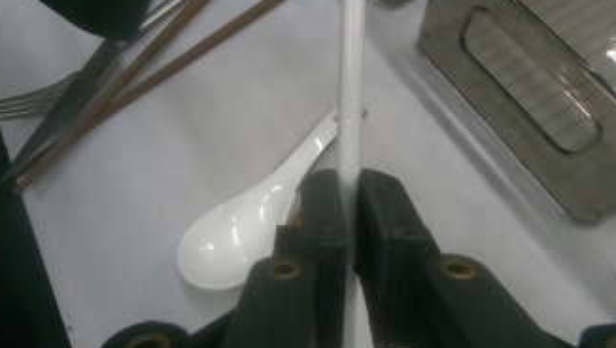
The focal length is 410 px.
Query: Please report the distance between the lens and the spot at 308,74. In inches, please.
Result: 10.1
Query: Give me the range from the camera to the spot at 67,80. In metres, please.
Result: 0.259
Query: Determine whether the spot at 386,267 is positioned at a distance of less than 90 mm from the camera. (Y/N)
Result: Y.
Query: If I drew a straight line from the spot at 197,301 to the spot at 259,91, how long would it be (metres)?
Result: 0.127
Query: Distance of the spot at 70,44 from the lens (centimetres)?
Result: 27.1
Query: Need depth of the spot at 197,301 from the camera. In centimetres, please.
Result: 20.7
